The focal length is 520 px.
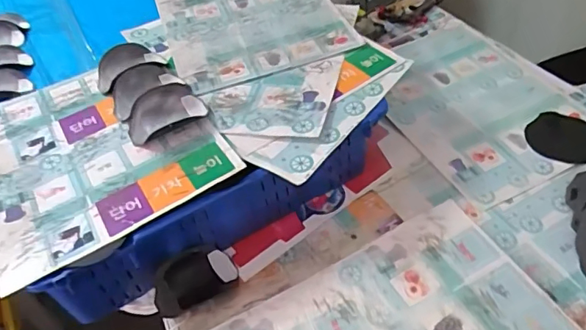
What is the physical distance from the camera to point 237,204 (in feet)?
2.95

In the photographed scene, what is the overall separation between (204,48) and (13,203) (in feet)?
1.62

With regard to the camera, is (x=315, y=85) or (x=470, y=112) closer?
(x=315, y=85)

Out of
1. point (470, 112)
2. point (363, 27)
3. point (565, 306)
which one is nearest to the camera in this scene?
point (565, 306)

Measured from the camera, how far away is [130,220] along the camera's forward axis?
2.720 feet

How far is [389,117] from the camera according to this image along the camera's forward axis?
1.11 meters

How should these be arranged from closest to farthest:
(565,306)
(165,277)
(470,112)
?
(565,306) → (165,277) → (470,112)

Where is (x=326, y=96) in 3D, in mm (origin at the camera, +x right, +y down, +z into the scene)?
(63, -130, 971)

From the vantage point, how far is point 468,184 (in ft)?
3.29

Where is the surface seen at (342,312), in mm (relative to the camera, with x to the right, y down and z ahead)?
(82, 240, 848)

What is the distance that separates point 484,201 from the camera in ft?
3.18

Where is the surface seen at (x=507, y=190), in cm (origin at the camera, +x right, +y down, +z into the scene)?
(42.0, 5.0, 98.9)

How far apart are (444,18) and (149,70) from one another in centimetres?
85.0

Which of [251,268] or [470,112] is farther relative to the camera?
[470,112]

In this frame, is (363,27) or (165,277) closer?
(165,277)

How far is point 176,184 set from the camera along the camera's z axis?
863 mm

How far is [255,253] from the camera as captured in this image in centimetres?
97.7

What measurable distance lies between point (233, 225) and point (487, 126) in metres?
0.60

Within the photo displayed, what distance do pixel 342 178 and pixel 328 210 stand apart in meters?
0.07

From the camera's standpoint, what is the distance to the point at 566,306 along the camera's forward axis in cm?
81.9

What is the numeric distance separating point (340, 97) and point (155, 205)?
1.290ft

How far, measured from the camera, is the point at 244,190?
87.8cm

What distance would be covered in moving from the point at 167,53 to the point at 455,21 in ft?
2.66
